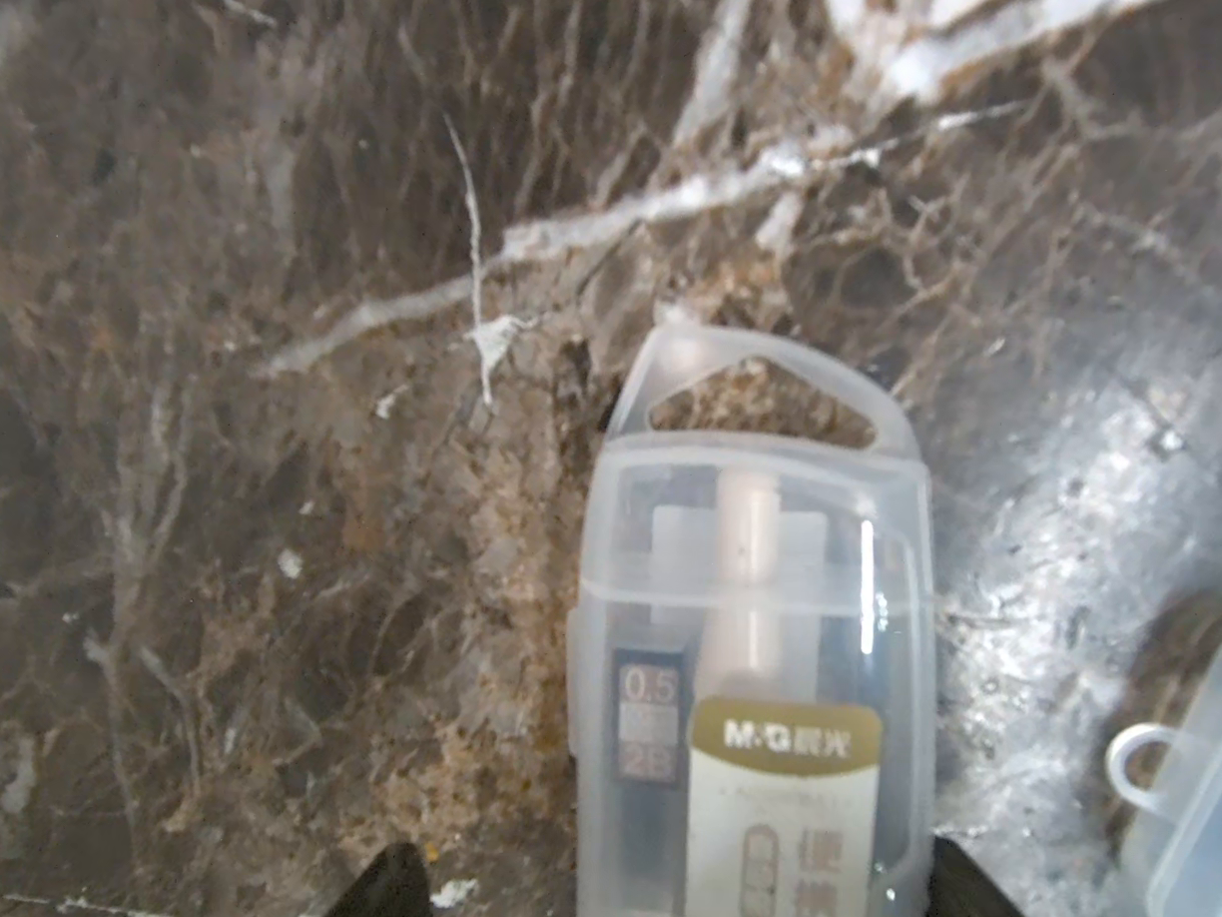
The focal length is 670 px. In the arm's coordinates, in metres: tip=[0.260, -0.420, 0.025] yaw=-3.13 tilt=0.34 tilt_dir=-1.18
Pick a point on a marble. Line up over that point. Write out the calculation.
Marble: pixel (164, 181)
Where the gripper would land: (673, 840)
Gap right in the picture ≈ -0.072 m
Gap up in the picture ≈ 0.092 m
Picture right, in the arm's axes = (cos(yaw), sin(yaw)) = (cos(-3.13), sin(-3.13)) = (-1.000, -0.012)
Picture up, in the arm's axes = (-sin(yaw), cos(yaw)) = (0.012, -1.000)
Move = gap right · picture right + gap up · picture up = -0.072 · (-1.000, -0.012) + 0.092 · (0.012, -1.000) = (0.073, -0.091) m
Goal = tip + move = (0.260, -0.420) + (0.073, -0.091) = (0.333, -0.511) m
Distance to move = √(0.073² + (-0.091)²) = 0.117 m
Lined up before moving (within 0.02 m)? 0.117 ≥ 0.02, so no
